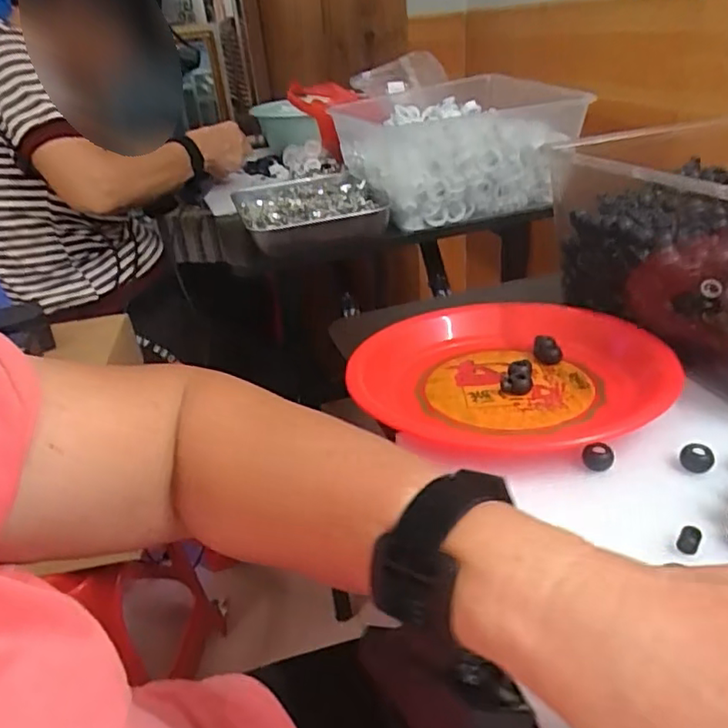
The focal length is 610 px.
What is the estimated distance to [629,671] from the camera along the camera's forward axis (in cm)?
16.9

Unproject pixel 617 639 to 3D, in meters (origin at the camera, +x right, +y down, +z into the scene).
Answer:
(0.073, 0.080, 0.175)

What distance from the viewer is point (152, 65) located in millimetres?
985

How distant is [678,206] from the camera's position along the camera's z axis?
51.7cm

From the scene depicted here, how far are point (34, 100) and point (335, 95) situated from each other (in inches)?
18.91

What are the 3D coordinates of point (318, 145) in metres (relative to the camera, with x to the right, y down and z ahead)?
(-0.088, -0.424, 1.189)

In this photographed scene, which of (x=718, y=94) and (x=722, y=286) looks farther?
(x=718, y=94)

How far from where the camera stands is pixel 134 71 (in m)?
0.974

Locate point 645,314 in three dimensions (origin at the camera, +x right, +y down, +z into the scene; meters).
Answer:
(0.228, -0.040, 0.500)

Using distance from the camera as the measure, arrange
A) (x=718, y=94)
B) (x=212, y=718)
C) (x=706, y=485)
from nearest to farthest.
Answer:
1. (x=706, y=485)
2. (x=212, y=718)
3. (x=718, y=94)

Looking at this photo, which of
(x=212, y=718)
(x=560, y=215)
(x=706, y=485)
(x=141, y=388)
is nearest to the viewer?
(x=141, y=388)

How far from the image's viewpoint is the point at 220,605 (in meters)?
1.207

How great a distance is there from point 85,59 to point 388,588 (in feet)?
3.294

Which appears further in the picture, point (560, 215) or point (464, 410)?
point (560, 215)

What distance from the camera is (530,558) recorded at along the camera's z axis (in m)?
0.198

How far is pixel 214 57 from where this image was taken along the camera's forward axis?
1339mm

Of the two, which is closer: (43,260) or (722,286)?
(722,286)

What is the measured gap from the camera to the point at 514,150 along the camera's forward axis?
0.854 meters

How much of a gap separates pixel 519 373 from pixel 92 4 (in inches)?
34.77

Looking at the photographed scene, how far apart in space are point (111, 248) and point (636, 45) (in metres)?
0.990

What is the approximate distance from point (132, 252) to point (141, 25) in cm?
34.6

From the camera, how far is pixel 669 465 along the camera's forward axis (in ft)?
1.220

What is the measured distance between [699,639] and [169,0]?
1473 millimetres
